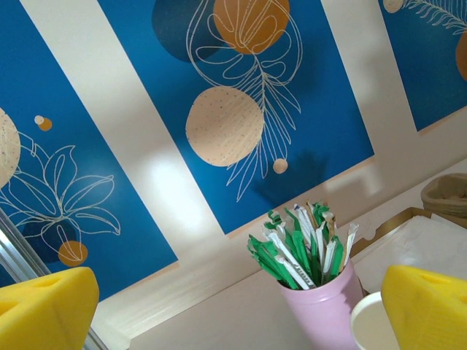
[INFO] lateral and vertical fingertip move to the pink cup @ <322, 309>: right 11 centimeters, then down 25 centimeters
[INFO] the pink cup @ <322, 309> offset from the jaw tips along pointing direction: 19 centimeters
